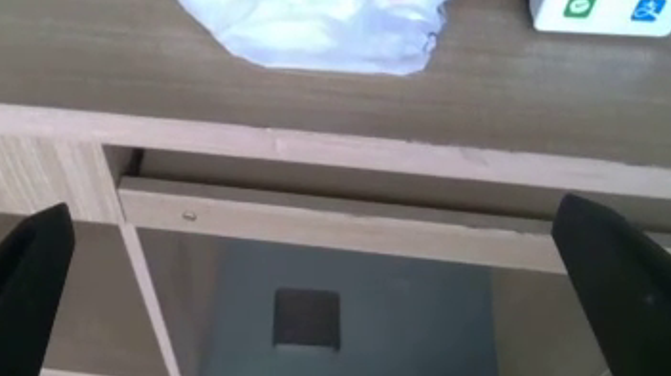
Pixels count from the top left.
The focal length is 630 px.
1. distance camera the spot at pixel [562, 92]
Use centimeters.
Close to 44.5 centimeters.
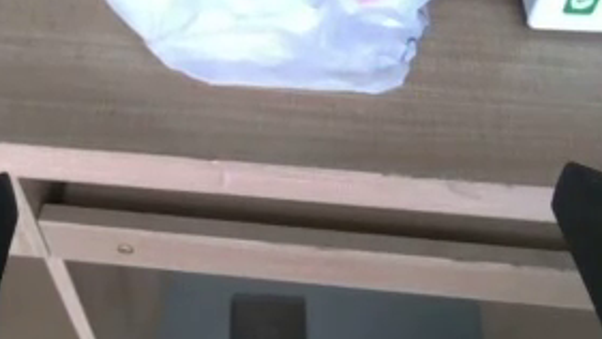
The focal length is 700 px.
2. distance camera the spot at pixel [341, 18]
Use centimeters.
Close to 36.4 centimeters.
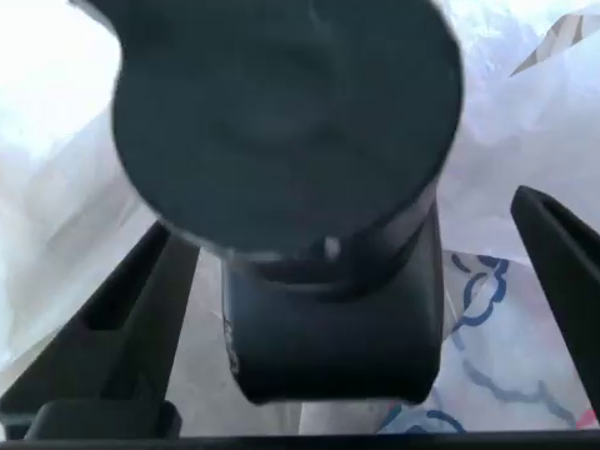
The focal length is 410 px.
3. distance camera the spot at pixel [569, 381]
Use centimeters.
Close to 12.0 centimeters.
